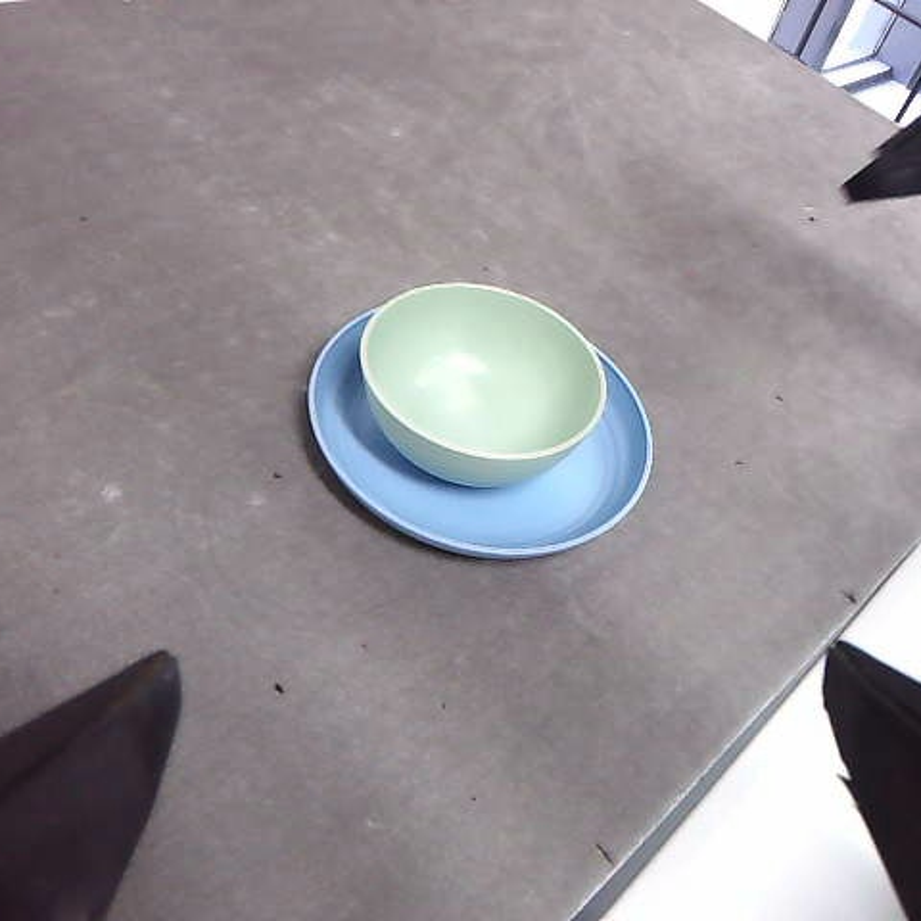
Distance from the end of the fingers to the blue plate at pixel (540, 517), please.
approximately 356 millimetres

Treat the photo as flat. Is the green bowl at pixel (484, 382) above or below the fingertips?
above

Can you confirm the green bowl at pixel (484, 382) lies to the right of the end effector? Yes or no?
no

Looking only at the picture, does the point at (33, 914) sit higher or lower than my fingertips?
lower

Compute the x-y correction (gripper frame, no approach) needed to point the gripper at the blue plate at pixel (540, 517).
18 millimetres right, 125 millimetres down

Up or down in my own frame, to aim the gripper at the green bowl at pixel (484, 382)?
down

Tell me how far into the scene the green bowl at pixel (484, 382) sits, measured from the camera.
approximately 531 millimetres

